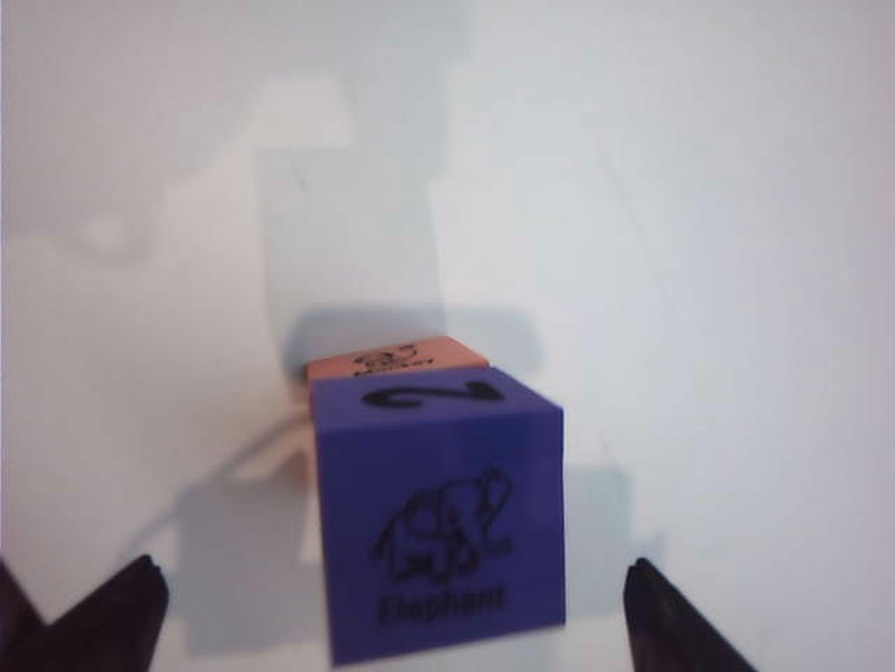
The orange block at (396, 361) lies ahead of the gripper tips, along the gripper axis, by 0.09 metres.
The straight-line distance between the gripper tips and the purple block at (441, 513) is 0.03 metres.
